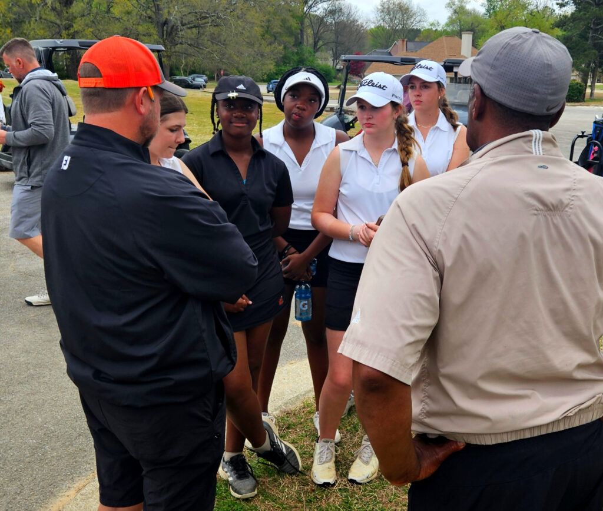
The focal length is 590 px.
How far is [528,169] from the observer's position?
1.46 meters

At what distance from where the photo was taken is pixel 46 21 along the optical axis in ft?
119

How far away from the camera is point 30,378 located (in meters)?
4.16

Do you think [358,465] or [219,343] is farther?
[358,465]

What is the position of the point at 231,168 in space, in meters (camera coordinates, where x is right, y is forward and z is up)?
(-0.36, 3.00, 0.45)

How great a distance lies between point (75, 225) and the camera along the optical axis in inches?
71.9

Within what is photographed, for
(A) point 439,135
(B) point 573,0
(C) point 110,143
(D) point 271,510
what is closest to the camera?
(C) point 110,143

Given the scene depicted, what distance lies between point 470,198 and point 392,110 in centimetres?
194

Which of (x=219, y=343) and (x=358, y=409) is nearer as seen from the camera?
(x=358, y=409)

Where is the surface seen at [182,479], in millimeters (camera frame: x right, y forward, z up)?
(-421, 2070, -791)

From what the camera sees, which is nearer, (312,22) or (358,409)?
(358,409)

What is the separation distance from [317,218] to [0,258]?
487 centimetres

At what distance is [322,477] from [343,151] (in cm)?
174

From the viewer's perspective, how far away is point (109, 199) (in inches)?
70.2

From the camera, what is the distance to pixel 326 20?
258 ft

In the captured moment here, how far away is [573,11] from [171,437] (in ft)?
199

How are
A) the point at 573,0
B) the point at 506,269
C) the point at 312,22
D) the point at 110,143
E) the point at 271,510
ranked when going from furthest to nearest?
the point at 312,22
the point at 573,0
the point at 271,510
the point at 110,143
the point at 506,269

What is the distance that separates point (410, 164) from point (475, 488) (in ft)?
6.36

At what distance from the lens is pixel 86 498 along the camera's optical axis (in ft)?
9.85

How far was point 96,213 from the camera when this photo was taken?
5.88 ft

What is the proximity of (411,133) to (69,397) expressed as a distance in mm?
2808

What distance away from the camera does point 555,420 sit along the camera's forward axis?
4.91 feet

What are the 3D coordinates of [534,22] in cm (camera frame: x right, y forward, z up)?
(2155, 5428, 2161)
